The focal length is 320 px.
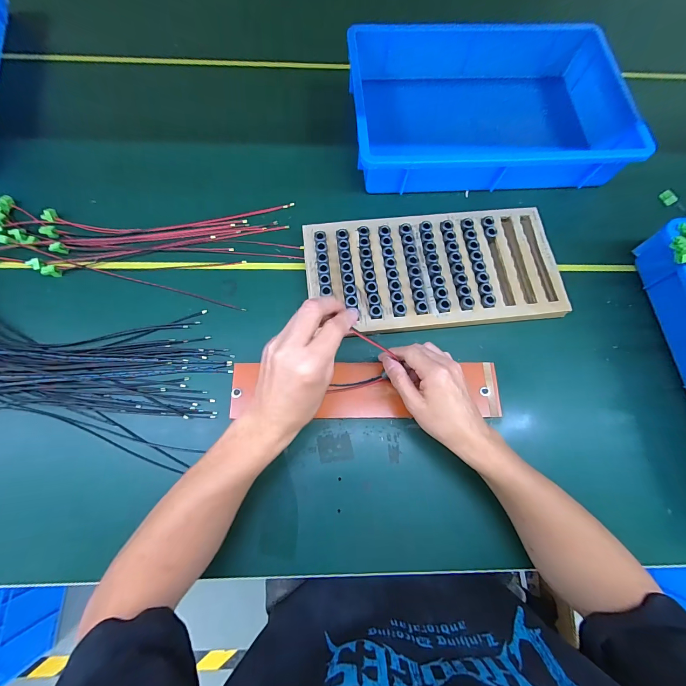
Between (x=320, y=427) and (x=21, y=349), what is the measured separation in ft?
1.32

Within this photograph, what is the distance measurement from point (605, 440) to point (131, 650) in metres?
0.55

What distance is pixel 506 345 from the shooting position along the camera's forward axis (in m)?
0.45

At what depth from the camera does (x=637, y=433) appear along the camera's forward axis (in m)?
0.42

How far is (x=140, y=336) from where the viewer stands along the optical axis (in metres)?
0.44

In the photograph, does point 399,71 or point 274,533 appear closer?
point 274,533

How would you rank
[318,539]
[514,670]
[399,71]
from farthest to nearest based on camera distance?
1. [399,71]
2. [318,539]
3. [514,670]

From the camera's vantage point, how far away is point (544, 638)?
0.29 m

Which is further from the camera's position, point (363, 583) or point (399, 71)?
point (399, 71)

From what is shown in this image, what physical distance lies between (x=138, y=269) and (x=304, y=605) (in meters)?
0.48

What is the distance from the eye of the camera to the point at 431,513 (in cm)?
39.2

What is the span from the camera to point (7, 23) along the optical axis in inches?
23.47

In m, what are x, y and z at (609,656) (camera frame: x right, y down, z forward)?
(0.234, 0.274, 0.282)

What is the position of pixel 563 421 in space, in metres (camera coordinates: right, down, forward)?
(0.296, 0.105, 0.432)

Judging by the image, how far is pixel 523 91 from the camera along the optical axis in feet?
1.93

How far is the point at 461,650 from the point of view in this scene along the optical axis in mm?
299

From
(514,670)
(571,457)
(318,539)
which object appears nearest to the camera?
(514,670)

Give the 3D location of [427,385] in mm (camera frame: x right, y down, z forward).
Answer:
(92, 46, 351)

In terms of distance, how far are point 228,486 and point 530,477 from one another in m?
0.30

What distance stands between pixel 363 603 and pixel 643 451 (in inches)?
15.65

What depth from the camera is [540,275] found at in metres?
0.46

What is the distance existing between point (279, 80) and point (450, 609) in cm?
86.1
